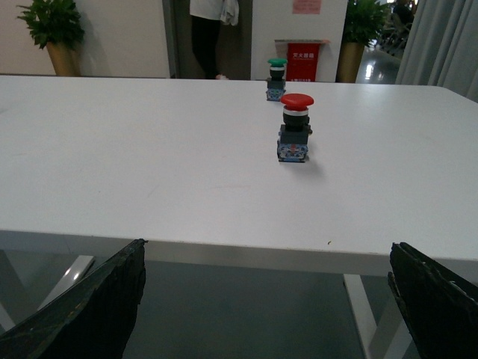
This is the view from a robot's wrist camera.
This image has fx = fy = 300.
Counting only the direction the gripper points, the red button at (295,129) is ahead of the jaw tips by 24.4 cm.
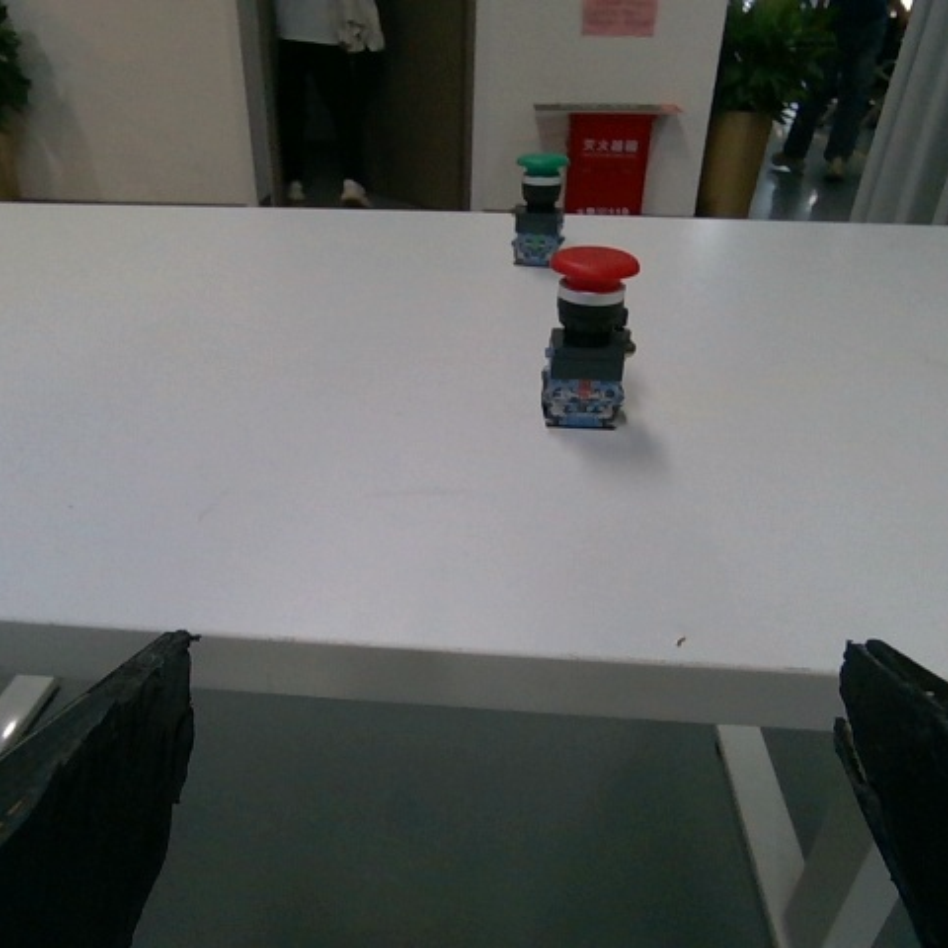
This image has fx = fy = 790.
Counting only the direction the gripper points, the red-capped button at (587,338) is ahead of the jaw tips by 24.3 cm.
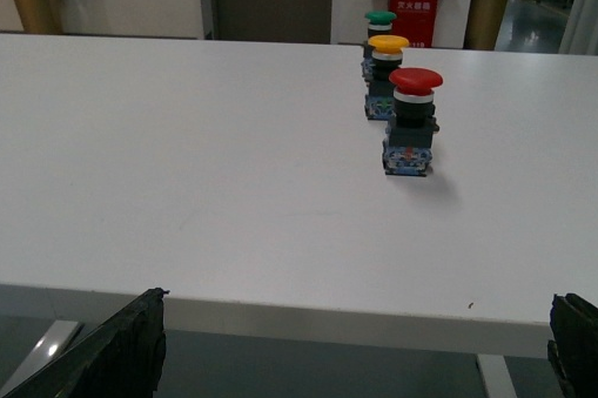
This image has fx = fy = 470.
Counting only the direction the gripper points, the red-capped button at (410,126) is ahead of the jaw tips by 24.3 cm.
